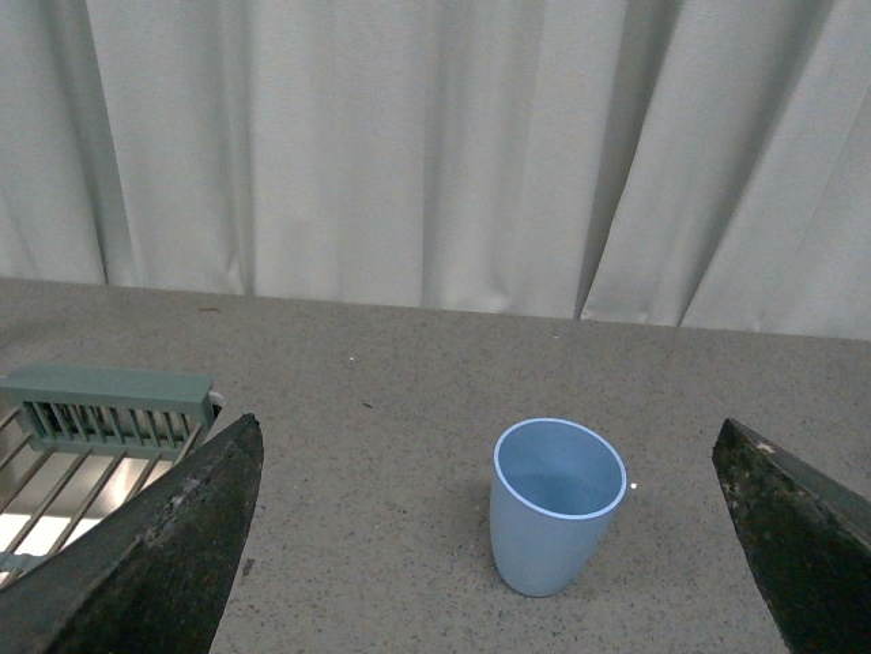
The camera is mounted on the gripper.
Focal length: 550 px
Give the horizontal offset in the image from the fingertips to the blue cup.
right by 7.5 centimetres
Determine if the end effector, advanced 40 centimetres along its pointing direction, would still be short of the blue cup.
no
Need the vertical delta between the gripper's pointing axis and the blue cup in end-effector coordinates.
down by 21.1 centimetres
